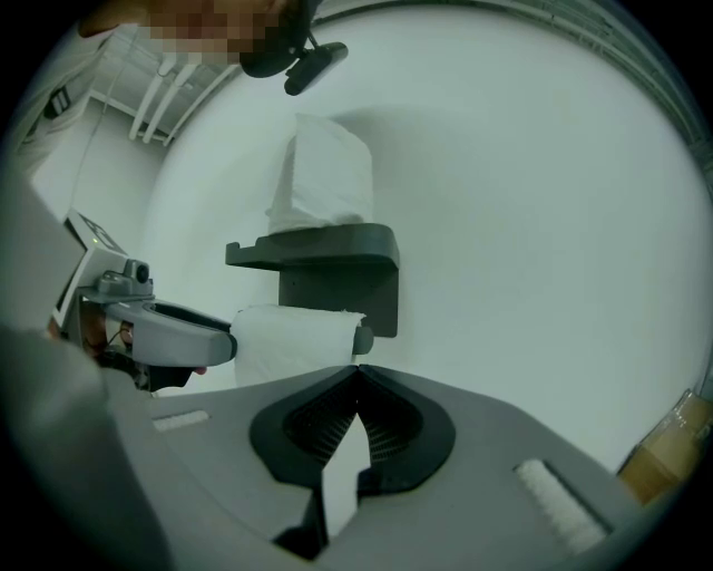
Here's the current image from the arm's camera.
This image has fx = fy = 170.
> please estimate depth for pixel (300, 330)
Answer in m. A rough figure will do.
0.11 metres
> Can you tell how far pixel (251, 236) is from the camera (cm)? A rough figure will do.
25 centimetres
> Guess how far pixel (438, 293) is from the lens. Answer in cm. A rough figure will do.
17 centimetres
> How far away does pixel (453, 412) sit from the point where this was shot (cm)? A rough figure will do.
4 centimetres
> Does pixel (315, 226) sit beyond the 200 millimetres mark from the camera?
no
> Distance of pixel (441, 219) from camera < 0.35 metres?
yes
